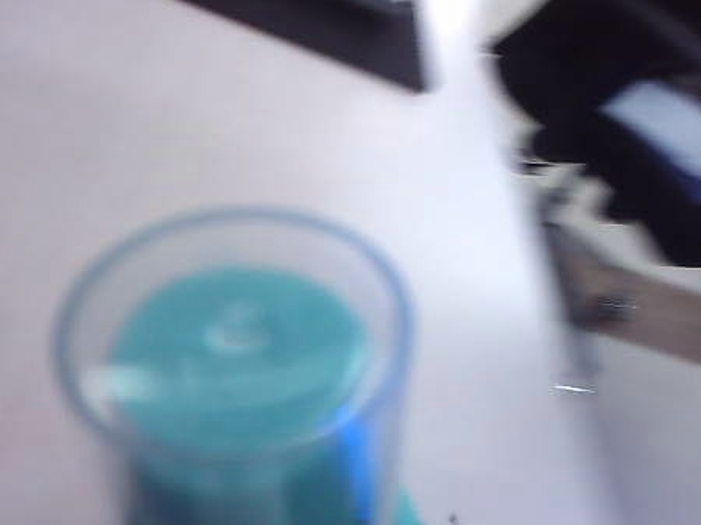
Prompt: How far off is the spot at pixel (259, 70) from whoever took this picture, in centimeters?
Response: 32.4 centimeters.

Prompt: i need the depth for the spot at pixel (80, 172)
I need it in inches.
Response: 9.2 inches.

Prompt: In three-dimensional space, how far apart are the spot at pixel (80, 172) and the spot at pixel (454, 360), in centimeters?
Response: 14.0 centimeters.

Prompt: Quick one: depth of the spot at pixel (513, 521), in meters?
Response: 0.206 meters.

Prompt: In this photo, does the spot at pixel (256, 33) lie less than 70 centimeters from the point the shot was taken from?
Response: Yes.

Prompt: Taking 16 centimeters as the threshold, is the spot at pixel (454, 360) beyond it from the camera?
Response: Yes.

